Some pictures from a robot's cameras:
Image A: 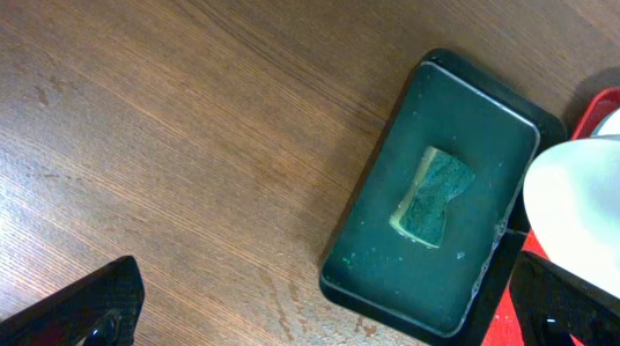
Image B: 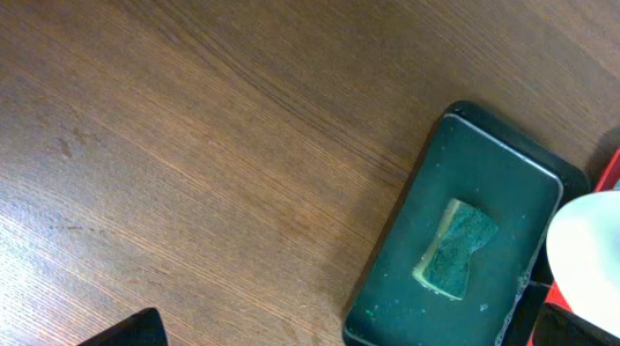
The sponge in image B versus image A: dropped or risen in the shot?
Dropped

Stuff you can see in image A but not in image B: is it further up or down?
Down

